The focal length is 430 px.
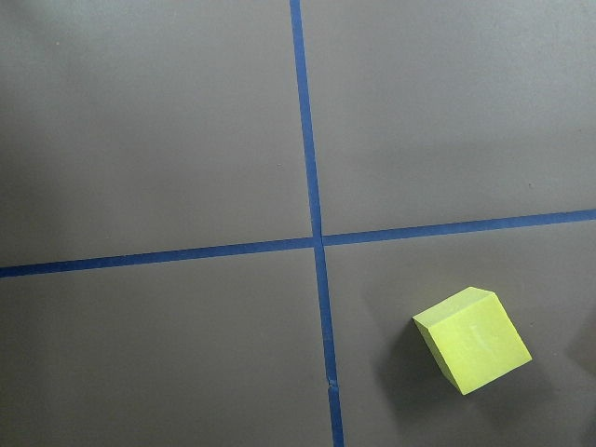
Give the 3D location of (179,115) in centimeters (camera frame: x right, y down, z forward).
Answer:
(-11.8, -11.0, 43.0)

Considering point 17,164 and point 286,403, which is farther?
point 17,164

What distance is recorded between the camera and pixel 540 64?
417 mm

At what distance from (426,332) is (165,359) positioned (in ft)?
0.801

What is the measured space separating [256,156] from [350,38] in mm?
149

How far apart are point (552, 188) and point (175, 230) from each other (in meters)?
0.363

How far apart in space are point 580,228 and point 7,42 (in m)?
0.597

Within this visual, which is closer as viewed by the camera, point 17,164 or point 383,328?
point 383,328

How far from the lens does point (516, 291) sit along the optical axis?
405 millimetres

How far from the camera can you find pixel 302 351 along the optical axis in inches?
16.14

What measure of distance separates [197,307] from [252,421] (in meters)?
0.119

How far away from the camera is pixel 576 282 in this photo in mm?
403

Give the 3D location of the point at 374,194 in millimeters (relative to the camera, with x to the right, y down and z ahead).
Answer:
(73, -31, 417)

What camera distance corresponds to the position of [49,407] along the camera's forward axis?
41.7cm

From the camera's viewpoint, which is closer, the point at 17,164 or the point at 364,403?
the point at 364,403

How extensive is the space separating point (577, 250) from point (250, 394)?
33.6 cm

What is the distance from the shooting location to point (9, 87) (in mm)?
440

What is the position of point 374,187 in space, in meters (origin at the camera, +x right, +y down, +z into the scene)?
(0.074, -0.037, 0.417)

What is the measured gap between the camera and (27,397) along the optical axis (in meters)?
0.419

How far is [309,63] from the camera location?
0.428 metres

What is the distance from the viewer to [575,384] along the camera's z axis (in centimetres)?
39.7
